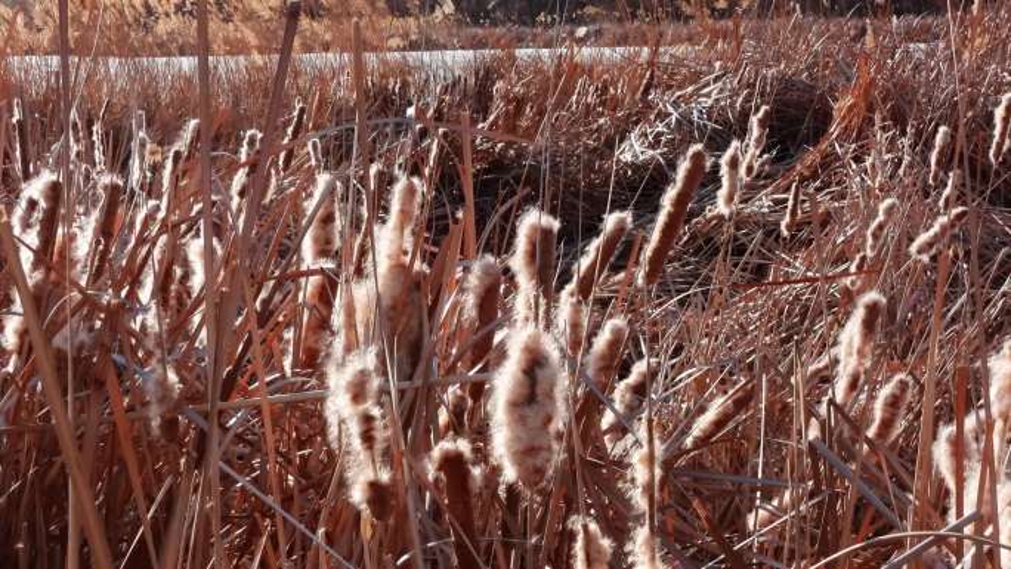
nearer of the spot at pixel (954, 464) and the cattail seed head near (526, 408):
the cattail seed head near (526, 408)
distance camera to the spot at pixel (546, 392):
5.7 ft
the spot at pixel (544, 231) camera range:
7.1 ft
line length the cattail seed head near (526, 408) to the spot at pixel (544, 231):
1.5 ft
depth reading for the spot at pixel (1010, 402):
6.6 ft
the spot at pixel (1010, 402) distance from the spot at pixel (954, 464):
0.7 ft
